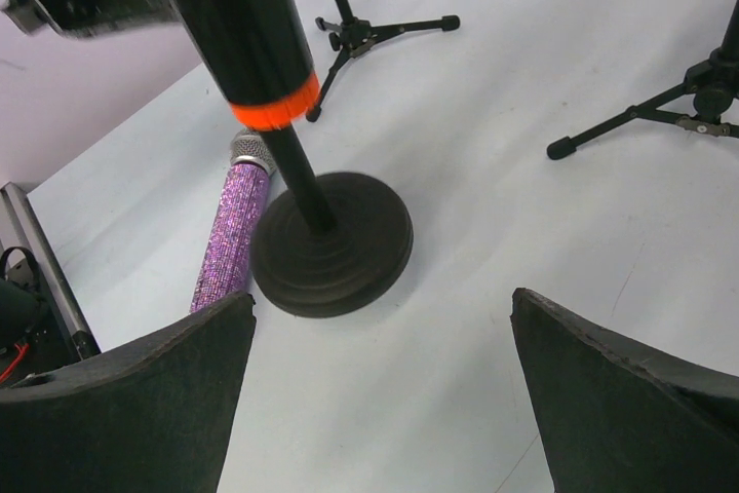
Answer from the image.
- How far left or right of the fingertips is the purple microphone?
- 132 millimeters left
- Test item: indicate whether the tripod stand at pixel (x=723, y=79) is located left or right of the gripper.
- right
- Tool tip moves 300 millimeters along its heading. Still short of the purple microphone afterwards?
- no
